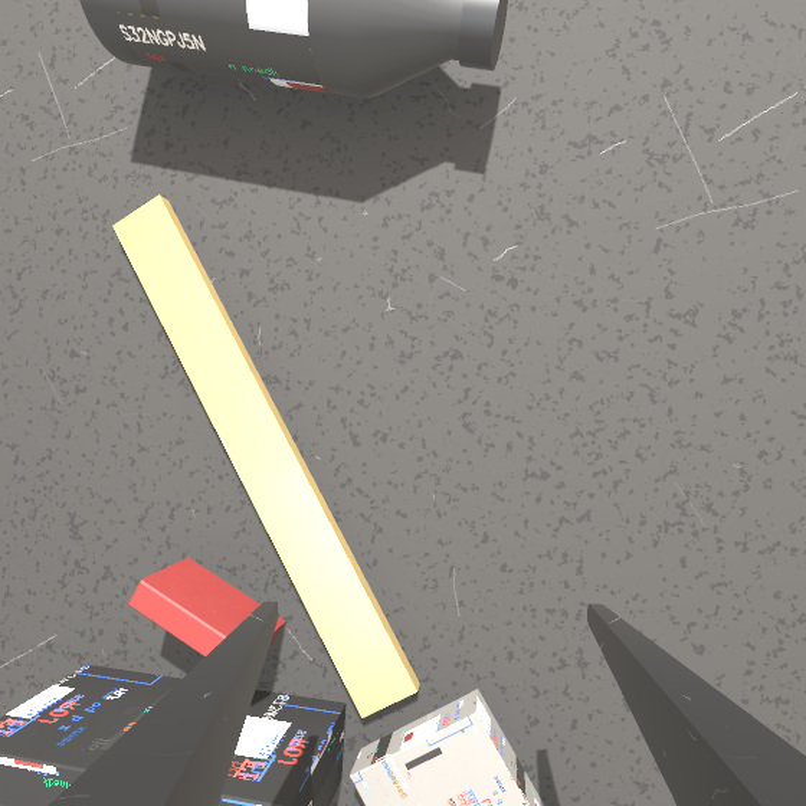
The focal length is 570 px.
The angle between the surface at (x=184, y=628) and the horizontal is 0 degrees.
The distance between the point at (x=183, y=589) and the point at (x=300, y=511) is 0.060m.
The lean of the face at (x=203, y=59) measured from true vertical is 8 degrees.
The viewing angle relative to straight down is 10 degrees.
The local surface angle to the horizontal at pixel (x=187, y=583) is 90 degrees.
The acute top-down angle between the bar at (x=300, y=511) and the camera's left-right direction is 61 degrees.
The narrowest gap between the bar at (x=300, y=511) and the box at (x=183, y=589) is 0.015m.
